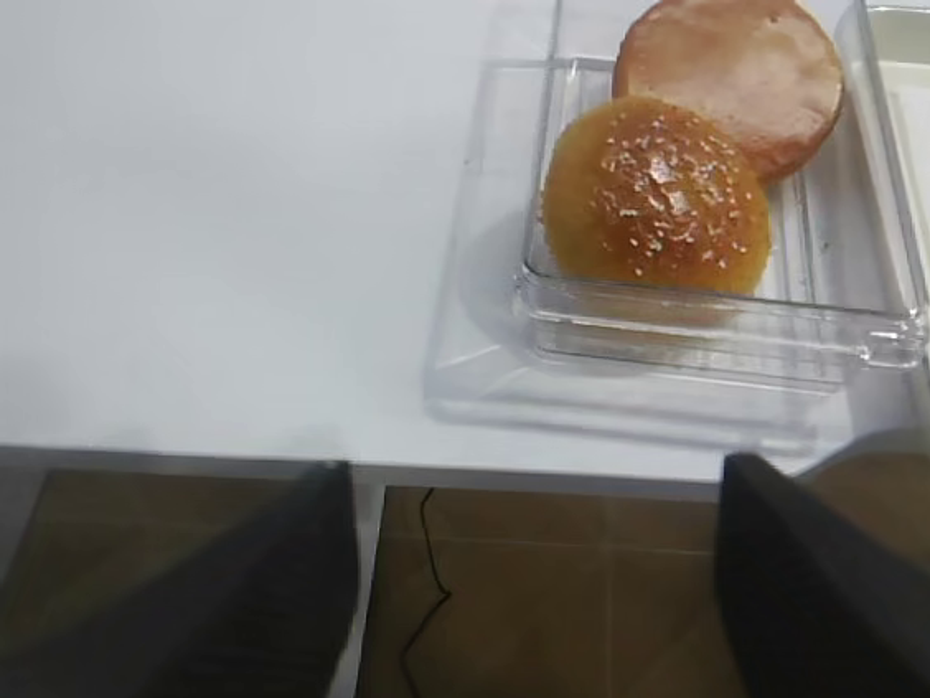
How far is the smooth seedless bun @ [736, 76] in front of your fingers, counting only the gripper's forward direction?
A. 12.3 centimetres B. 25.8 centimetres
B

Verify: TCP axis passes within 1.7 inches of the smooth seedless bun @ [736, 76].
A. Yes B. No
B

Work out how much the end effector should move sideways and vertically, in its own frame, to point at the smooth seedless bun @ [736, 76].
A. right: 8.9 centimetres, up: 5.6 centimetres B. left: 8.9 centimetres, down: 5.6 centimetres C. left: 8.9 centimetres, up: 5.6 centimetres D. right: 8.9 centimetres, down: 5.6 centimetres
A

